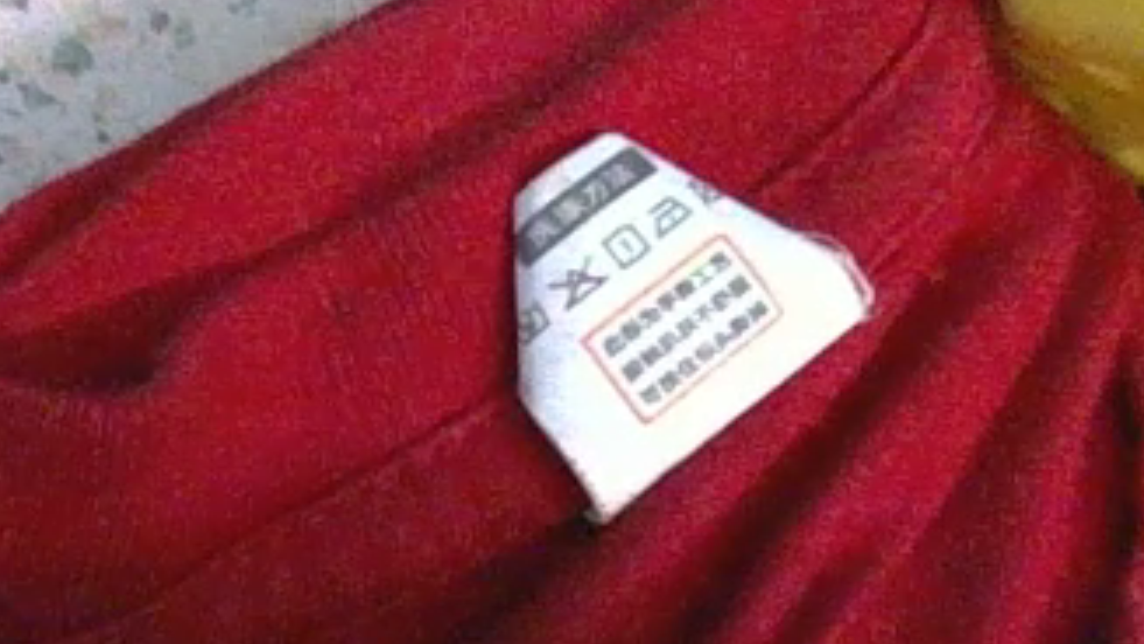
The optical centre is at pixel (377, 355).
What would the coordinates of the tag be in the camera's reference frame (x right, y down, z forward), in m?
(0.022, -0.002, 0.101)
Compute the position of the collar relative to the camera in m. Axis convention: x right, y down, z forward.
(-0.005, 0.010, 0.100)
